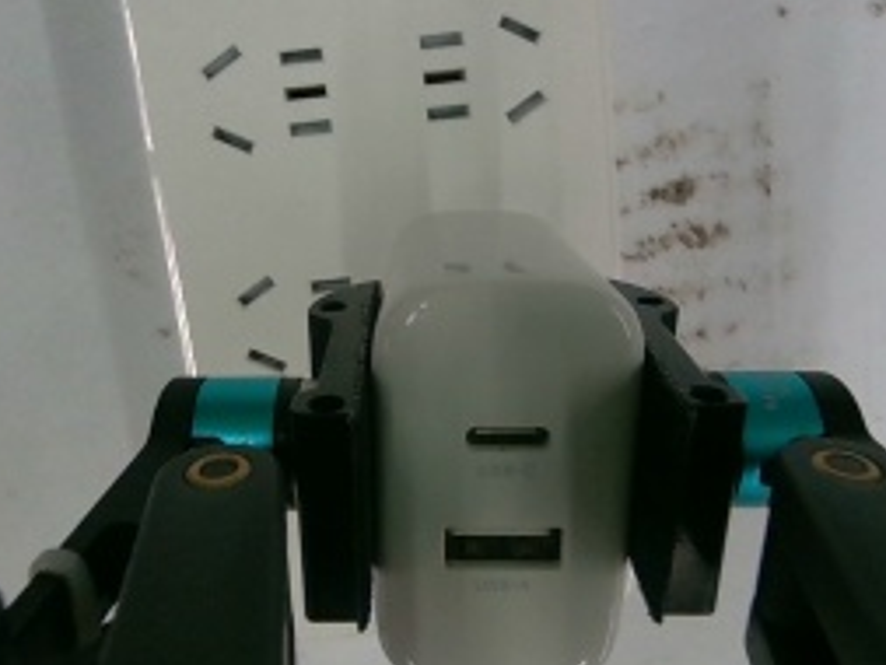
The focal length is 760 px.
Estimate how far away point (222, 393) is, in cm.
8.6
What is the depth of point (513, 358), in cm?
8.1
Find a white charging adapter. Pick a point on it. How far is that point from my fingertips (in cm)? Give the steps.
Where the fingertips would meet: at (465, 344), depth: about 11.2 cm
White charging adapter: at (506, 362), depth: about 8.1 cm
Ahead = object depth - fingertip depth = 8.1 - 11.2 = -3.1 cm
Right of the fingertips: about 0.2 cm
Down from the fingertips: about 0.0 cm
Total distance = sqrt(ahead^2 + right^2 + down^2) = sqrt((-3.1)^2 + 0.2^2 + 0.0^2) = 3.1 cm
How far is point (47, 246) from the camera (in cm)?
17.0
